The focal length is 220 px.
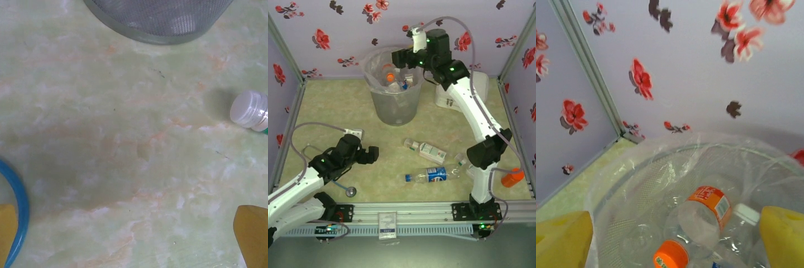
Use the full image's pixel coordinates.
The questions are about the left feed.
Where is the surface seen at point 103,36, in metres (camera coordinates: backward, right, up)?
(-0.272, -0.038, 0.122)

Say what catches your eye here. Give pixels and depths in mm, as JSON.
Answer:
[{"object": "white cap", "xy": [249, 109], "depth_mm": 238}]

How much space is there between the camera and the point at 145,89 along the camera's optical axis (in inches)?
10.34

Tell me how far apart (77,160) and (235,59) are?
0.842 ft

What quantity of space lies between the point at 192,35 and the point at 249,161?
0.175 m

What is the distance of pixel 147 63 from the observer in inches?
10.83

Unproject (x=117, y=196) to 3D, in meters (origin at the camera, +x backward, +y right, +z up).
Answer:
(-0.217, -0.016, -0.062)

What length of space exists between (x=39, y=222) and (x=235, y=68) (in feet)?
0.999

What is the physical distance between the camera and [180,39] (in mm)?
289

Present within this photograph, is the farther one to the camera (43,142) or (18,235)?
(43,142)

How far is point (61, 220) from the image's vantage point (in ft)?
0.649

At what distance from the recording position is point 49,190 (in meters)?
0.203

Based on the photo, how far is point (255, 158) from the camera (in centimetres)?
26.8

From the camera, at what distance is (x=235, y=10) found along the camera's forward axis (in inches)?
13.58

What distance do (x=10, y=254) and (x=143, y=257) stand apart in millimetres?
116

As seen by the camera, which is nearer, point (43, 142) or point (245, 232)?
point (245, 232)

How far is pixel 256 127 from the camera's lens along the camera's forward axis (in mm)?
250

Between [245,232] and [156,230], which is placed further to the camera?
[156,230]
